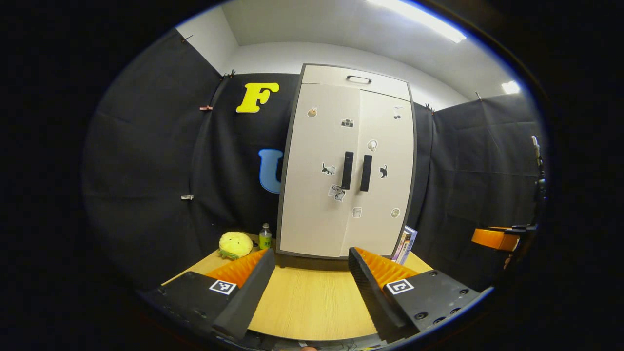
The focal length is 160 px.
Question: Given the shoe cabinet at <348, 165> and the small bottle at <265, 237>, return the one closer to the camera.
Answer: the shoe cabinet

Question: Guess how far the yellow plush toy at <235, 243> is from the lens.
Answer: I'd say 63.3 cm.

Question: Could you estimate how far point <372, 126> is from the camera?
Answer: 54.5 cm from the camera.

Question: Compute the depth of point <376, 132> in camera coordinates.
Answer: Point <376, 132> sits about 54.5 cm away.

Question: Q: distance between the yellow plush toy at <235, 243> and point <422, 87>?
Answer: Around 195.4 cm, point to point.

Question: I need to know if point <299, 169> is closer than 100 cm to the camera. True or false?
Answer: true

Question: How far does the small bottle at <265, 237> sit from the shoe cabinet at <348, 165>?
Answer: It's about 57.2 cm.

